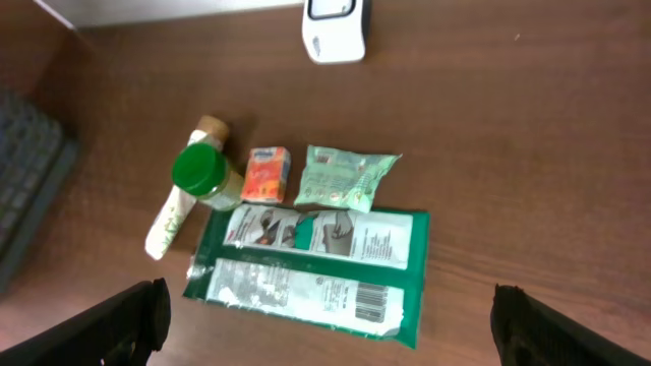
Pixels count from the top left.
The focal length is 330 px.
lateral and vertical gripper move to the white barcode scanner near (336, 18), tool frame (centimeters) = right by 1.6; up by 8.8
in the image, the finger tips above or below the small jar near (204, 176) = below
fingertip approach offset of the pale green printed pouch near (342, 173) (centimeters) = 29.5
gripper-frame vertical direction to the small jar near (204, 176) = down
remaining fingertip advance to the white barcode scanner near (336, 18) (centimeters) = 44.0
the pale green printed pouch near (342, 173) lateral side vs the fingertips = right
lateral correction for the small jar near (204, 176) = left
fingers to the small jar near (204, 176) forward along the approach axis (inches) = 11.4
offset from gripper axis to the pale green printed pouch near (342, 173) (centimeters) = right by 2.2; down by 8.5
